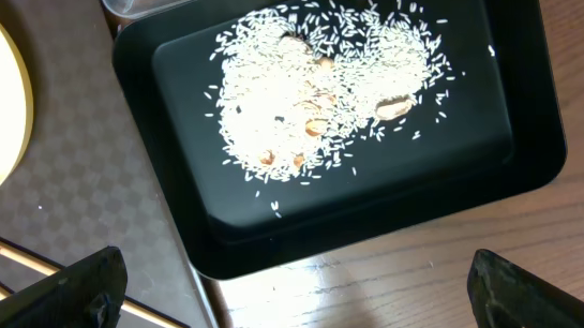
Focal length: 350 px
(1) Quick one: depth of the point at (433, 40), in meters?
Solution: 0.253 meters
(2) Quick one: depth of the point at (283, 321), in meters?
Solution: 0.306 meters
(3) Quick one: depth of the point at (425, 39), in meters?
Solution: 0.253 meters
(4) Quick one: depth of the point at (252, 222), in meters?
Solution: 0.284 meters
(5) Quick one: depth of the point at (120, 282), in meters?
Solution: 0.096 meters
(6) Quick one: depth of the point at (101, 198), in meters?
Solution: 0.280 meters
